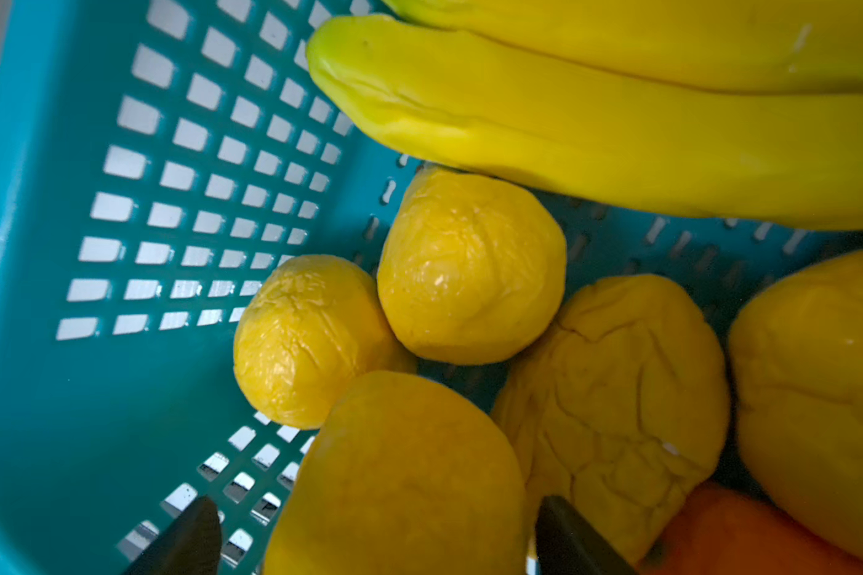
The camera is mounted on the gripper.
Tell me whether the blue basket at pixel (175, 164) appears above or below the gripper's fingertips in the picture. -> Above.
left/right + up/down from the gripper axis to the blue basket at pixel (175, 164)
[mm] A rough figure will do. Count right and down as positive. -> (-51, -65)
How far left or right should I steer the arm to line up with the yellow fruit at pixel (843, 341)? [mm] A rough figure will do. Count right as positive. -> 100
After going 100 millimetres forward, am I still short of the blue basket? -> No.
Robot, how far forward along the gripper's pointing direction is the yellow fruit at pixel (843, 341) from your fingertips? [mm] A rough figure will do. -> 11
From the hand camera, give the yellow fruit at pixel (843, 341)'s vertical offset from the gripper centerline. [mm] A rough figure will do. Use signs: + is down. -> -37
